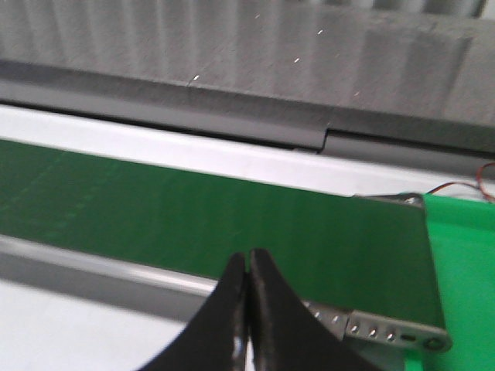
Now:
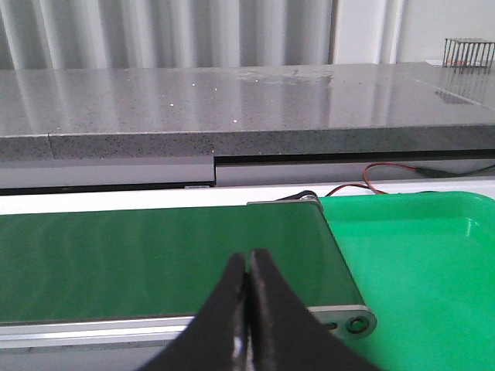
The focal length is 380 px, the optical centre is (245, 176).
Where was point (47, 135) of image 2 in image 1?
[187, 85]
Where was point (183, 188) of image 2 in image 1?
[292, 149]
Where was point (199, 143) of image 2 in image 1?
[318, 113]
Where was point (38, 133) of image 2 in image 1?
[179, 80]
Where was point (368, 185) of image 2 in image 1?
[479, 186]
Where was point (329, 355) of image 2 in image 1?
on the gripper
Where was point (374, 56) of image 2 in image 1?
out of view
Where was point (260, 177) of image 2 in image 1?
[368, 152]
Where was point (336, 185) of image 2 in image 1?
[445, 178]
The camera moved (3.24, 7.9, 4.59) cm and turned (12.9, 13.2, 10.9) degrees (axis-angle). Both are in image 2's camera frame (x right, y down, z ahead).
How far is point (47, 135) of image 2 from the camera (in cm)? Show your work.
Same point in image 1: (187, 85)
Lens distortion: small
With the camera's turn undone = (187, 85) rotated by (-12.9, -13.2, -10.9) degrees = (86, 191)
Shift in y = 191 - 135 = 56 px
Pixels from centre = 191 - 176 = 15 px
Depth = (focal length × move down - pixels from centre × move ahead) / shift = (380 × 7.9 - 15 × 4.59) / 56 = (3002 - 68.85) / 56 = 2933.15 / 56 = 52.4 cm
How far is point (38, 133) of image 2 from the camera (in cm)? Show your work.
Same point in image 1: (179, 80)
Lens distortion: small
With the camera's turn undone = (179, 80) rotated by (-12.9, -13.2, -10.9) degrees = (77, 187)
Shift in y = 187 - 133 = 54 px
Pixels from centre = 187 - 176 = 11 px
Depth = (focal length × move down - pixels from centre × move ahead) / shift = (380 × 7.9 - 11 × 4.59) / 54 = (3002 - 50.49) / 54 = 2951.51 / 54 = 54.7 cm
